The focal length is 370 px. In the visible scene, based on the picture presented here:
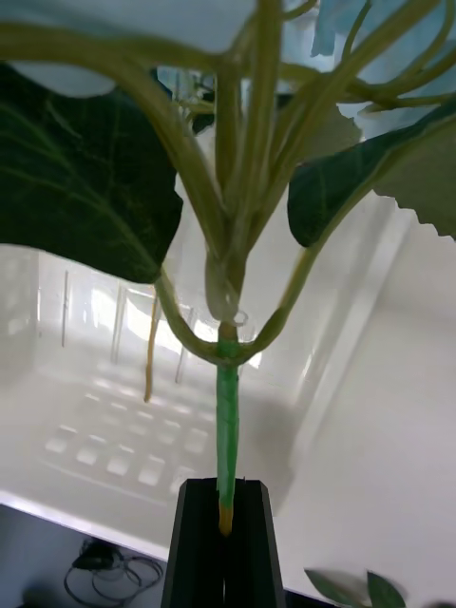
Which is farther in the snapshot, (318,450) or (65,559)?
(65,559)

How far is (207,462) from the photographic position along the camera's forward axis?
12.05 inches

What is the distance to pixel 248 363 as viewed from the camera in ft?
1.023

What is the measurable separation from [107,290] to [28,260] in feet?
0.222

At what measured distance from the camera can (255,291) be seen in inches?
11.30

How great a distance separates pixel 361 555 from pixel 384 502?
0.079 m

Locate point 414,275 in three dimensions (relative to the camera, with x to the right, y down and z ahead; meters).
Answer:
(0.136, -0.021, 0.268)

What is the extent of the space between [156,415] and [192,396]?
3.8cm

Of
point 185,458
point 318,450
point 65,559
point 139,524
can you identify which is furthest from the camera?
point 65,559

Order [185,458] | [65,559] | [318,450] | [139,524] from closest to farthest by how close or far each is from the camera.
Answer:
[139,524] < [185,458] < [318,450] < [65,559]

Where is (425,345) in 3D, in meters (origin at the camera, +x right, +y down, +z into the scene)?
(0.154, 0.032, 0.286)

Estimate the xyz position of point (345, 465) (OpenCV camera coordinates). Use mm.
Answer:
(110, 149, 342)

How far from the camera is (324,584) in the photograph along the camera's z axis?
404mm

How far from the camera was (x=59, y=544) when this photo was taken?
184.9 centimetres

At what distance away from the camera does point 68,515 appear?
0.246m

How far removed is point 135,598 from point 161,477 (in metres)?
2.125

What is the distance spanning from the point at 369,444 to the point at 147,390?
20.3cm

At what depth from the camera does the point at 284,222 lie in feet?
0.866

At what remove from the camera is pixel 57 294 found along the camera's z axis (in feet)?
1.054

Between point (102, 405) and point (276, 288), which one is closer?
point (276, 288)

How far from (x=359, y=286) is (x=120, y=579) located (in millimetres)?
2171

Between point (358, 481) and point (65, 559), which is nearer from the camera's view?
point (358, 481)

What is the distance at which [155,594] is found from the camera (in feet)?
5.971
